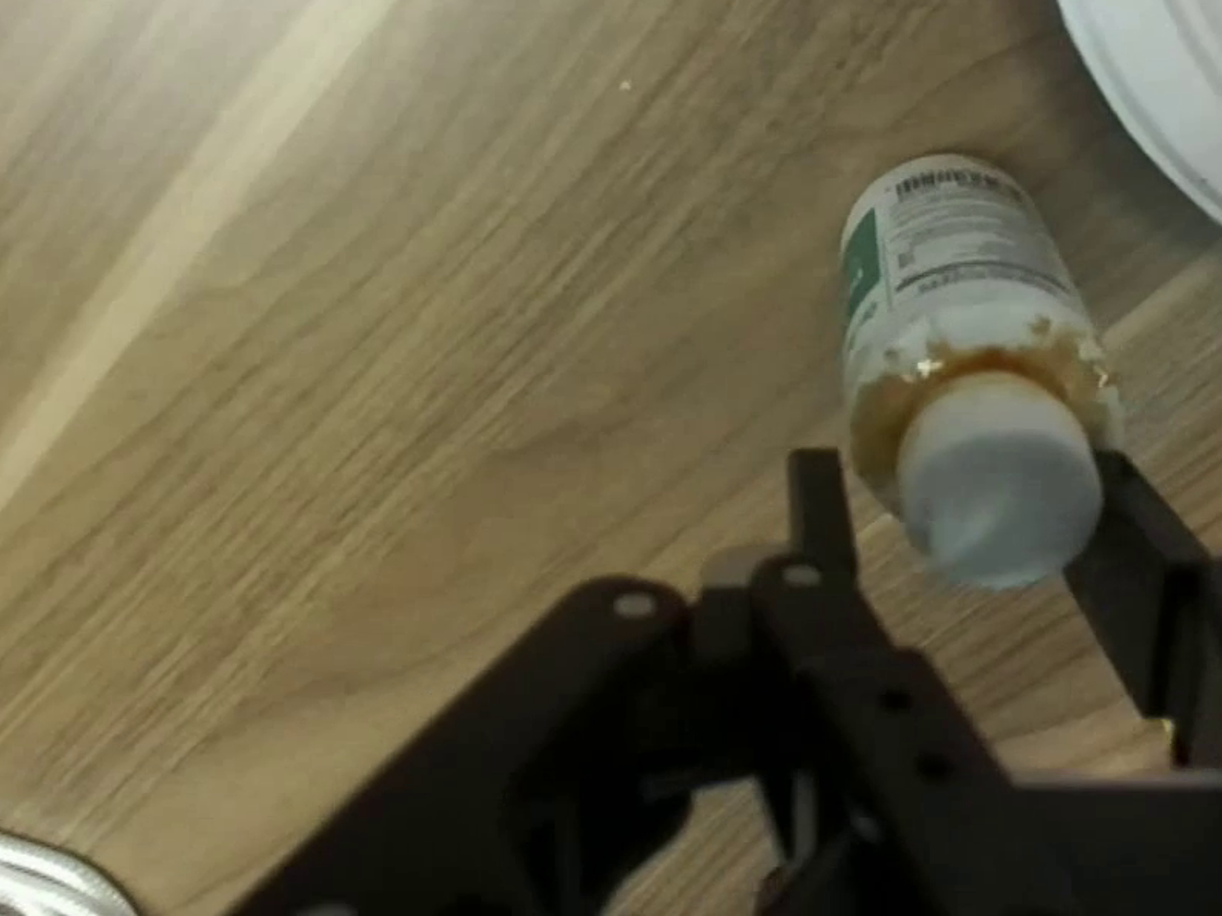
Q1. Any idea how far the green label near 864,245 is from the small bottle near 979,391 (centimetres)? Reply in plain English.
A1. The segment joining the green label near 864,245 and the small bottle near 979,391 has a length of 5.9 cm.

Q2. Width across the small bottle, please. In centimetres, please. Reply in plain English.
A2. Width-wise, the small bottle comes in at 3.9 cm.

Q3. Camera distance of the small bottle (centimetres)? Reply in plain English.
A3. The distance from the camera to the small bottle comes out to 15.5 cm.

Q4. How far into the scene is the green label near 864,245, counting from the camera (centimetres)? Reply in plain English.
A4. The distance from the camera to the green label near 864,245 comes out to 20.7 cm.

